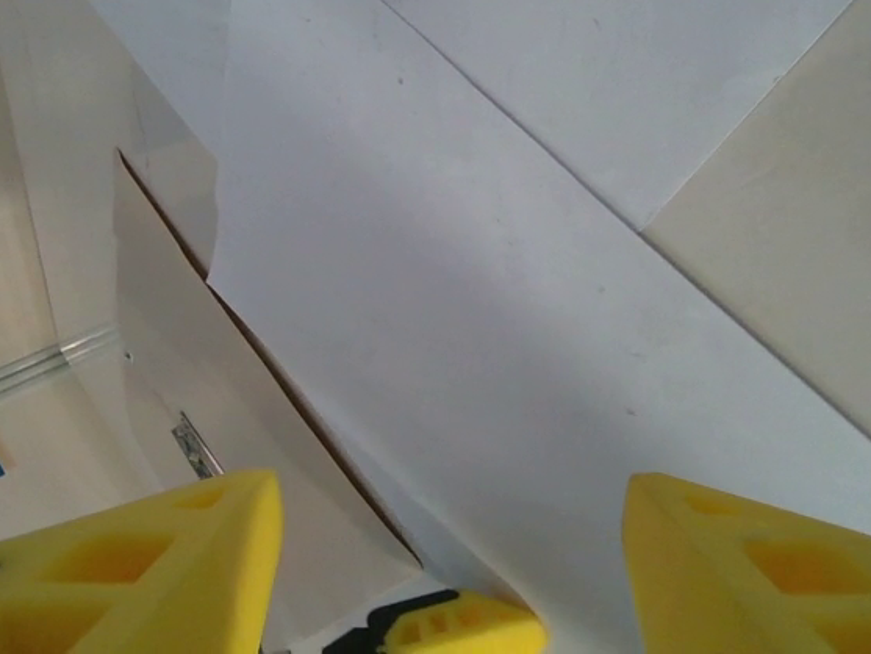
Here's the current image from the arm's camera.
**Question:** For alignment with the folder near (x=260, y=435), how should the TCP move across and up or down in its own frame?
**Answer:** left by 12.2 cm / down by 19.5 cm

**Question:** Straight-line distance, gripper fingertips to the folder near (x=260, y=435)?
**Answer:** roughly 33.0 cm

